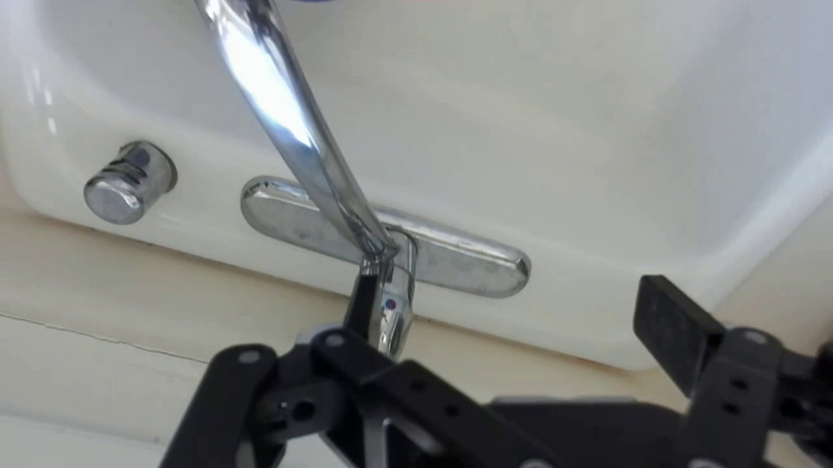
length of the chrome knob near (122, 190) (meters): 0.068
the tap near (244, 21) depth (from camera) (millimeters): 180
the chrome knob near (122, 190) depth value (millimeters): 341
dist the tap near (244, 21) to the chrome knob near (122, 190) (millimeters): 223
